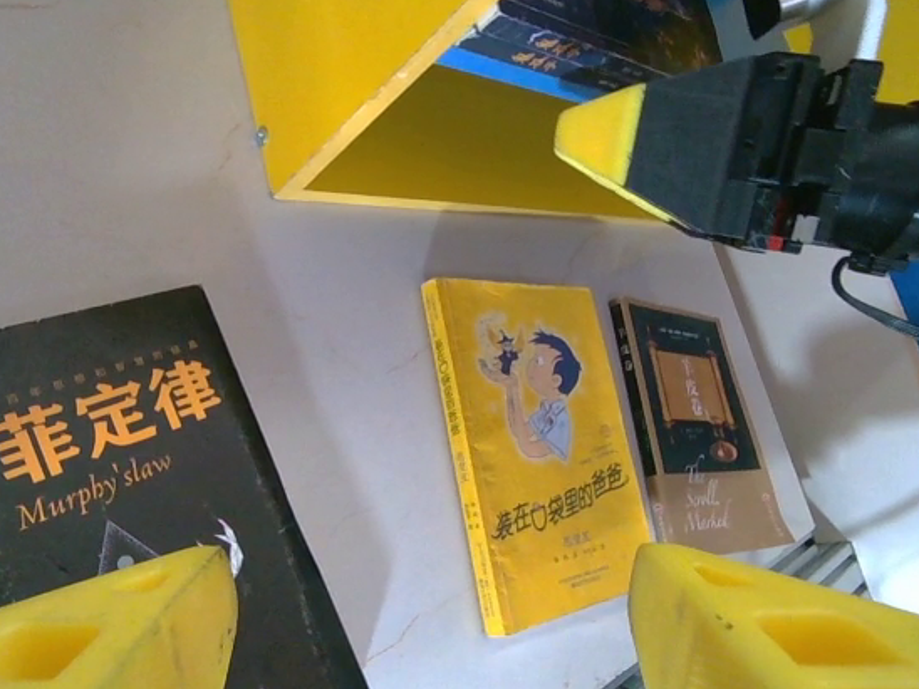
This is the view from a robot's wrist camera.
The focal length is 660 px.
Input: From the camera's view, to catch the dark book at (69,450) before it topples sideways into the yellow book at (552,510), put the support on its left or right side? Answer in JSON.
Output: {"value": "right"}
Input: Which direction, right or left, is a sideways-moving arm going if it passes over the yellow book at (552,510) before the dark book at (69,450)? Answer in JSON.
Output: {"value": "left"}
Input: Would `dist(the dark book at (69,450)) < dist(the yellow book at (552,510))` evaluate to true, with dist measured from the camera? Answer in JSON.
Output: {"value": "yes"}
